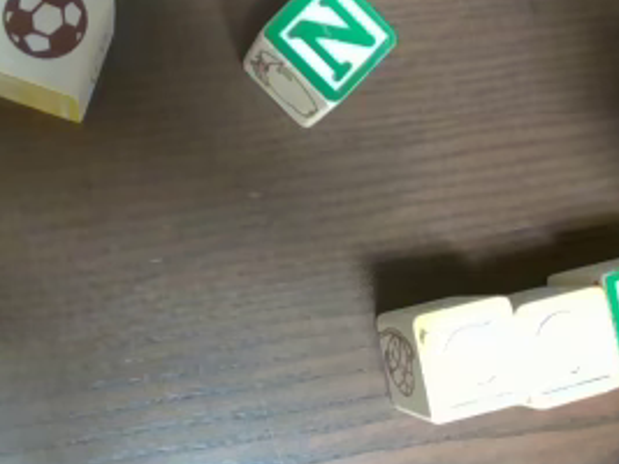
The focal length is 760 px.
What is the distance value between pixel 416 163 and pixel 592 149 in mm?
63

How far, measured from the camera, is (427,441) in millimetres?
237

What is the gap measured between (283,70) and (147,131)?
1.80 inches

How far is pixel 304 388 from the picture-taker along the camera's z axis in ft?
0.751

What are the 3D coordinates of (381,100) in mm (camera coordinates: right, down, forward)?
(22, -42, 244)

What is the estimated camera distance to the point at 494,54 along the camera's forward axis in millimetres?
256

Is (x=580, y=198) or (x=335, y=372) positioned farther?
(x=580, y=198)

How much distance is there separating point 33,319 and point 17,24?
82 mm

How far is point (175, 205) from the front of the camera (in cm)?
22.4

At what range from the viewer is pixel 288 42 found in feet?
0.675

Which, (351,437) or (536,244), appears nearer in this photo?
(351,437)

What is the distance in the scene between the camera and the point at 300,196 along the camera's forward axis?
0.767 feet

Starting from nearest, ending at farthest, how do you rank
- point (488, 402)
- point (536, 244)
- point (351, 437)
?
point (488, 402)
point (351, 437)
point (536, 244)

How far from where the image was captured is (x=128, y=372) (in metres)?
0.216

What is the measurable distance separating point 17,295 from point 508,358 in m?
0.139

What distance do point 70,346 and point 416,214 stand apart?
0.114m

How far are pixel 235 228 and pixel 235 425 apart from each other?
0.059 m

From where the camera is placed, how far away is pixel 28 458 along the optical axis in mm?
206

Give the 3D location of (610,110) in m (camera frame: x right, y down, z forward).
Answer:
(0.101, -0.041, 0.265)

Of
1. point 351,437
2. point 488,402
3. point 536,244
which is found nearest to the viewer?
point 488,402

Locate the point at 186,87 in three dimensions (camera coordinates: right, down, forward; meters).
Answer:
(-0.038, -0.044, 0.228)

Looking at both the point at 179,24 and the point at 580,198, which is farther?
the point at 580,198

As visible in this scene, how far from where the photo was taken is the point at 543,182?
0.256 metres
